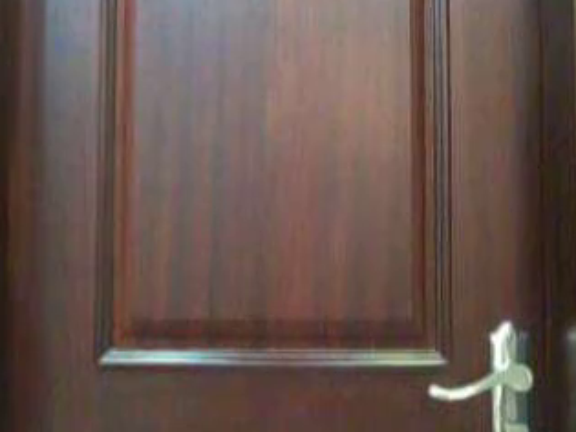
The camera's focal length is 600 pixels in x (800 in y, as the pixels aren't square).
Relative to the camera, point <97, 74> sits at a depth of 76 cm.
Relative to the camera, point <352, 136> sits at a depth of 74 cm.
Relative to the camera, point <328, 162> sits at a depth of 74 cm.
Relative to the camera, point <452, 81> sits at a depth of 75 cm.
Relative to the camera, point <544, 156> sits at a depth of 72 cm.
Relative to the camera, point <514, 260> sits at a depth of 72 cm.
